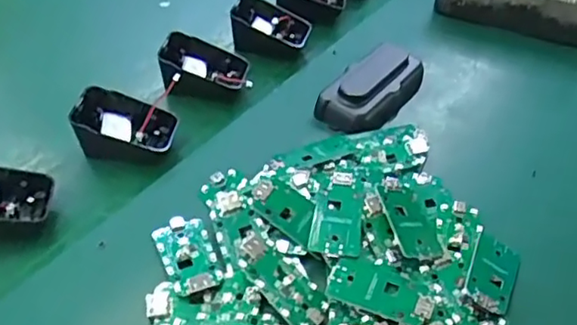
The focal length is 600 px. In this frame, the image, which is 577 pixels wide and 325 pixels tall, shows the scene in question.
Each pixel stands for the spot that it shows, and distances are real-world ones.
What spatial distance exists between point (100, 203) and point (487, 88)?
0.340 meters

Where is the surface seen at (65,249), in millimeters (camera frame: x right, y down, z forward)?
(-141, 55, 398)

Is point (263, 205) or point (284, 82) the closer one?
point (263, 205)

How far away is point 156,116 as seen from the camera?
0.455 meters

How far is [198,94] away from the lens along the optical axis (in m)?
0.496

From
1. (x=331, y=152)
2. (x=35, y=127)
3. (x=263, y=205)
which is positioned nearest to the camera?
(x=263, y=205)

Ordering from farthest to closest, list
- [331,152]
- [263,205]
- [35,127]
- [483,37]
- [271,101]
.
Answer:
[35,127] → [483,37] → [271,101] → [331,152] → [263,205]

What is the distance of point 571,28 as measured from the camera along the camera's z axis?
570 mm

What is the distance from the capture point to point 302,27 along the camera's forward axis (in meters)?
0.560

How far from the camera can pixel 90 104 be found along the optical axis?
447 millimetres

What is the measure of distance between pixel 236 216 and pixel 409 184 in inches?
4.91

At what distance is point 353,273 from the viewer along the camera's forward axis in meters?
0.360

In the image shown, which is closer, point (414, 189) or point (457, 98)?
point (414, 189)

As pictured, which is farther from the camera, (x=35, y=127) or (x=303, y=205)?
(x=35, y=127)

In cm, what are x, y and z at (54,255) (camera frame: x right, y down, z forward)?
(-14.7, 5.9, 39.4)

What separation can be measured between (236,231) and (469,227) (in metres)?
0.157

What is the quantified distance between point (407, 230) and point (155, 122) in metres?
0.203

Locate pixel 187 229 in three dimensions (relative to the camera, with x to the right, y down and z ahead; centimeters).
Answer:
(-6.4, 4.3, 39.3)

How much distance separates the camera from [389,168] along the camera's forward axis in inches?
16.94

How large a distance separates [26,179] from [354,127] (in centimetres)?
23.1

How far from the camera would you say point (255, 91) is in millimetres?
505

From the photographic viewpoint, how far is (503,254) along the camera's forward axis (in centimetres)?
38.7

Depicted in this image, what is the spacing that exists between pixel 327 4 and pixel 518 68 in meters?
0.194
